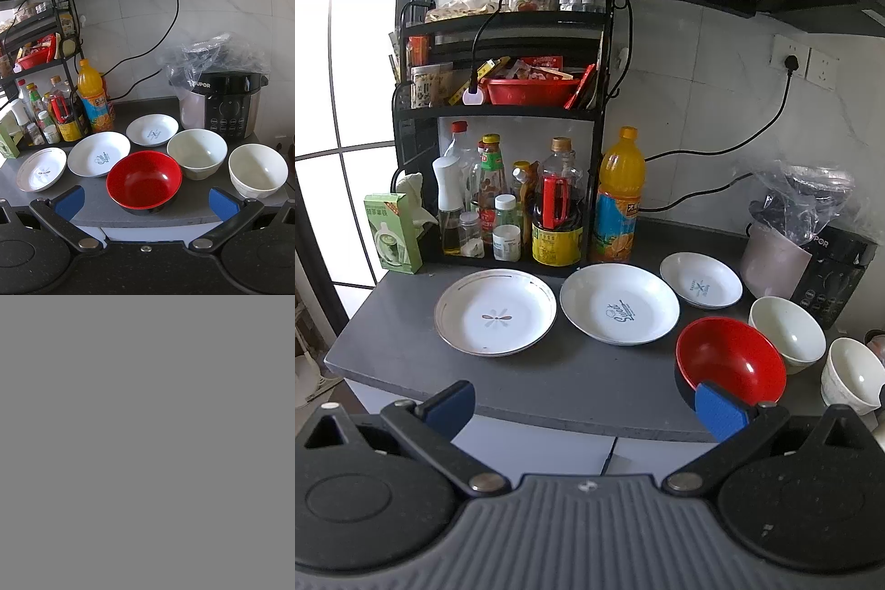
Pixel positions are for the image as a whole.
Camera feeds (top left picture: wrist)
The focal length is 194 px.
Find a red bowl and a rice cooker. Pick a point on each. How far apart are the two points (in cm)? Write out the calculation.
Red bowl: pixel (144, 180), depth ~ 48.2 cm
Rice cooker: pixel (226, 107), depth ~ 46.2 cm
Difference across the image ~ 28.3 cm
Depth difference = 48.2 - 46.2 = 2.0 cm
Distance = sqrt(difference across the image**2 + depth difference**2) = sqrt(28.3**2 + 2.0**2) = 28.4 cm
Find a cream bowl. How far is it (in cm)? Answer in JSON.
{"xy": [197, 153], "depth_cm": 53.6}
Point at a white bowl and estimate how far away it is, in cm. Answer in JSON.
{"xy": [258, 170], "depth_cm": 44.8}
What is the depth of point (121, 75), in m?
0.74
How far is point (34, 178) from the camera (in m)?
0.57
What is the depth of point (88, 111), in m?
0.64
